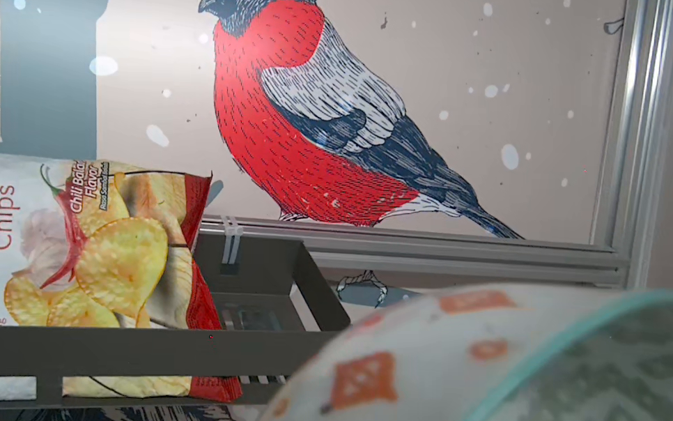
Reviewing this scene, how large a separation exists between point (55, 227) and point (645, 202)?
24.14 inches

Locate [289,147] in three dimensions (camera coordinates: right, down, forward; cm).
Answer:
(-5.2, -6.0, 48.5)

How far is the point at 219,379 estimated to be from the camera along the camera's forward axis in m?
0.302

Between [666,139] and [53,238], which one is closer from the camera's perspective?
[53,238]

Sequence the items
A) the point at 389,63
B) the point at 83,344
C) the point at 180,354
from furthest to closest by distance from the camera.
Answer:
the point at 389,63
the point at 180,354
the point at 83,344

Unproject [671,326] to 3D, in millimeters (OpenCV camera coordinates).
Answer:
(54, 19, 96)

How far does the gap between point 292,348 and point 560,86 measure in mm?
457

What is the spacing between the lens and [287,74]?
0.480 metres

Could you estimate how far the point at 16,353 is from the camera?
23.4 cm

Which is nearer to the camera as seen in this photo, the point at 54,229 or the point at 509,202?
the point at 54,229

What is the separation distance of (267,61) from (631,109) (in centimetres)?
41.8

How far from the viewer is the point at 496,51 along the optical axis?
0.577 metres

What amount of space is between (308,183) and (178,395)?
25.9 cm

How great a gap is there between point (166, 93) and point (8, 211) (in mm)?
194

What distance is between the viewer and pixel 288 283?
437mm

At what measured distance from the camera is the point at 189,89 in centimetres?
43.7

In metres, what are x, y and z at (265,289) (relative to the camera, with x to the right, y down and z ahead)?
(-0.068, 0.068, 0.431)

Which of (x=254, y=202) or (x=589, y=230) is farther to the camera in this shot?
(x=589, y=230)

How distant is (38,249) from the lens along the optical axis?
0.915 ft

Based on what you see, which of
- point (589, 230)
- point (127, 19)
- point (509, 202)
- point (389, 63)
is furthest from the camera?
point (589, 230)

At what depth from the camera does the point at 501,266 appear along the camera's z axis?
0.541 metres

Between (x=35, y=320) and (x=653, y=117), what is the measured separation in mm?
648

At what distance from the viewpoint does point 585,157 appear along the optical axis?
2.079 feet
